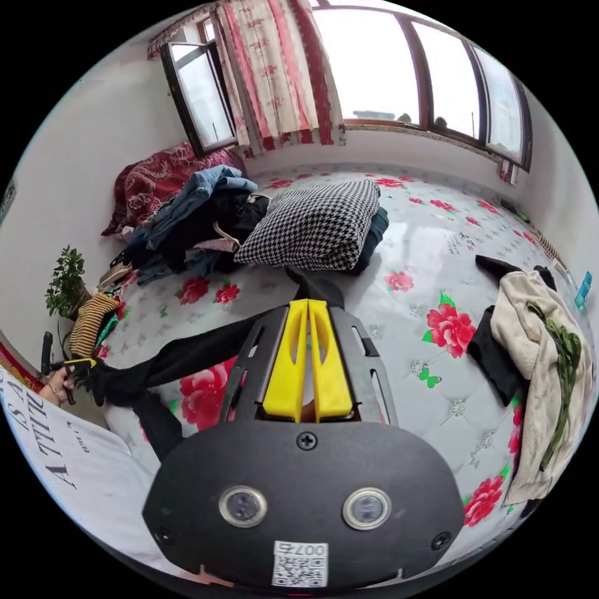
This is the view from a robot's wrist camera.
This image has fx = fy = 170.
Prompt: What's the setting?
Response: A room with windows and a large, pale floral-printed surface with clothes on it.

Prompt: depth from camera for the houndstooth cushion at 318,224
[meters] Number only.
Response: 0.290

Prompt: Not the pixel distance, the real one: how far is the houndstooth cushion at 318,224 from pixel 401,211 in meters? Number only.
Response: 0.562

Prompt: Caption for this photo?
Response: Gripper among clothes in a bright room

Prompt: how far apart pixel 201,404 and pixel 249,245
[meters] Number only.
Response: 0.348

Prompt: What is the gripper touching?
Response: Black fabric

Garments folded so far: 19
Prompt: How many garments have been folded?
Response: 19 garments

